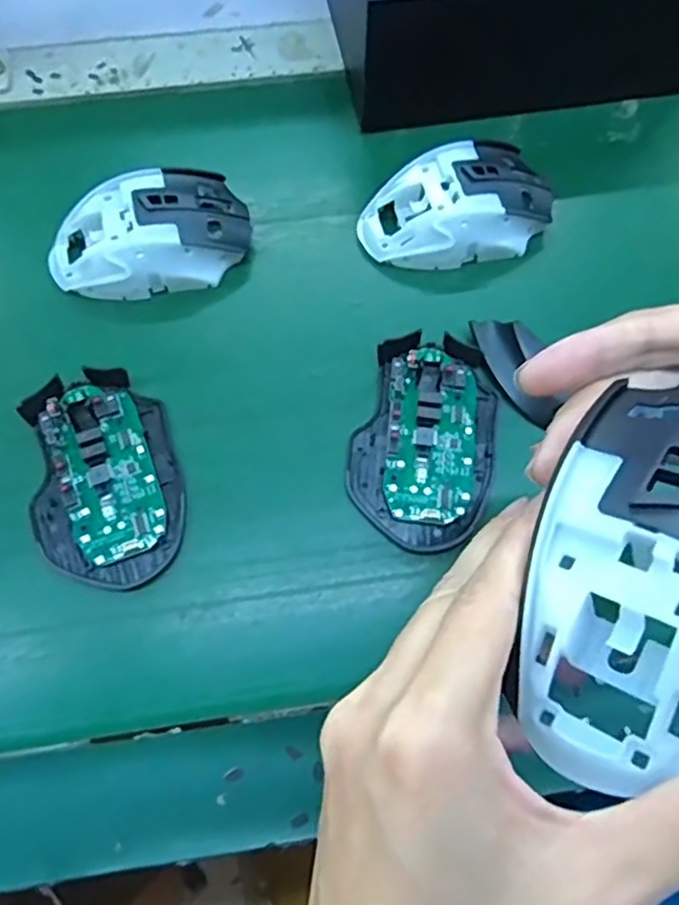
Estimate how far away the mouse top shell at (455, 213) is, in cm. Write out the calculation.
Edges: (356, 229), (552, 192)
Actual span ≈ 11.9 cm
Apparent span = sqrt((552 - 356)^2 + (229 - 192)^2) = 199 px
Focal length ≈ 680 px
Distance from the camera = focal length * actual span / apparent span = 680 * 11.9 / 199 = 40.7 cm
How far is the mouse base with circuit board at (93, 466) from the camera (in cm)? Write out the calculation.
Edges: (101, 369), (102, 588)
Actual span ≈ 11.1 cm
Apparent span = sqrt((102 - 101)^2 + (588 - 369)^2) = 219 px
Distance from the camera = focal length * actual span / apparent span = 680 * 11.1 / 219 = 34.5 cm
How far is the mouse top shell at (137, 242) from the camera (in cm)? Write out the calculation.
Edges: (49, 251), (249, 215)
Actual span ≈ 11.8 cm
Apparent span = sqrt((249 - 49)^2 + (251 - 215)^2) = 203 px
Distance from the camera = focal length * actual span / apparent span = 680 * 11.8 / 203 = 39.5 cm
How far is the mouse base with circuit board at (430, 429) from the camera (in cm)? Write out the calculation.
Edges: (420, 331), (420, 554)
Actual span ≈ 11.6 cm
Apparent span = 554 - 331 = 223 px
Distance from the camera = focal length * actual span / apparent span = 680 * 11.6 / 223 = 35.4 cm
